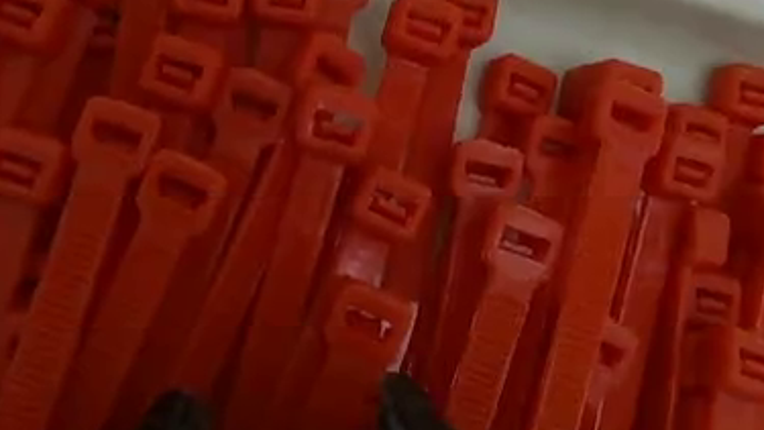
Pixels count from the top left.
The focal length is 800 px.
### Gripper aimed at the tray seen at <565, 13>, within 4 cm?
no

### Let me know the depth of the tray seen at <565, 13>. [centimeters] Roughly is fine. Tell me briefly.
11 cm from the camera.

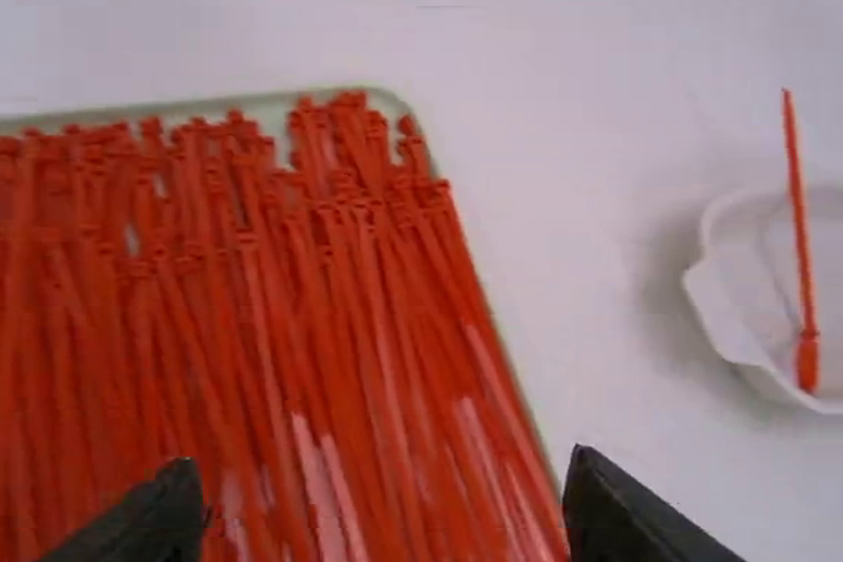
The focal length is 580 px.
### Let me know the depth of the white dish seen at <742, 288>. [centimeters] Roughly is fine. Tell me briefly.
37 cm from the camera.

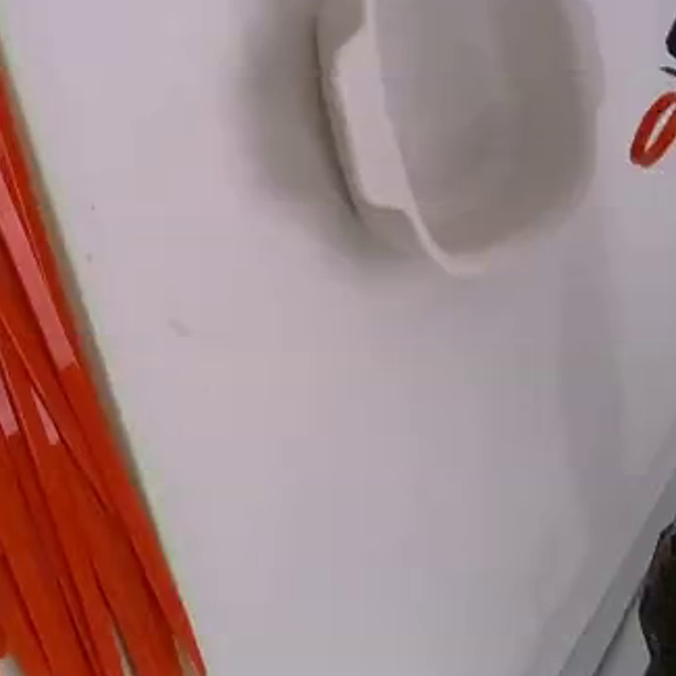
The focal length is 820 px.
### Let me know the depth of the white dish seen at <462, 78>. [centimeters] Roughly is fine. Tell me briefly.
40 cm from the camera.

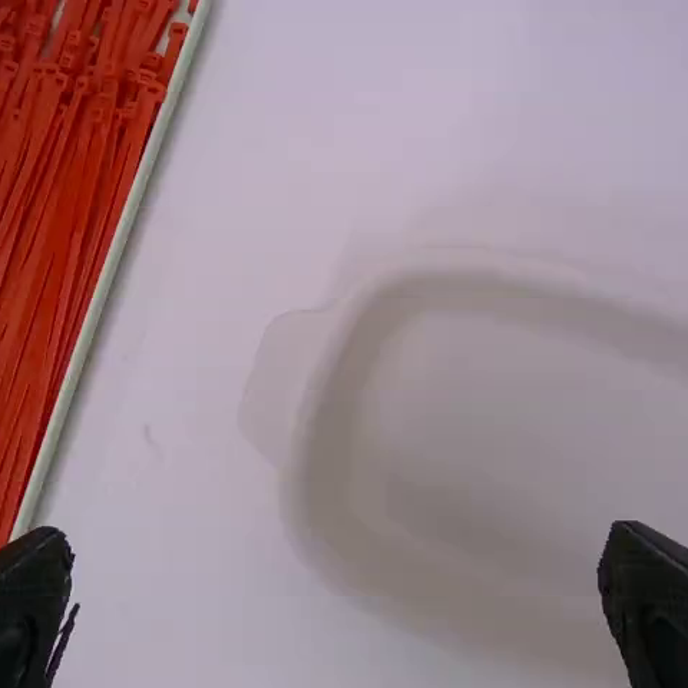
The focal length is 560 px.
### Let me know the depth of the white dish seen at <485, 407>. [centimeters] Roughly is fine. Tell me briefly.
24 cm from the camera.

